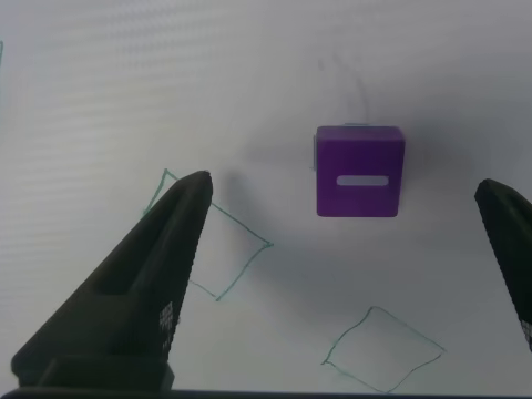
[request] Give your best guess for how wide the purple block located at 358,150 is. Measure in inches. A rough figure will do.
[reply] 1 in
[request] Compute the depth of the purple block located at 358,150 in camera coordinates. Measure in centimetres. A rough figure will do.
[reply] 12 cm
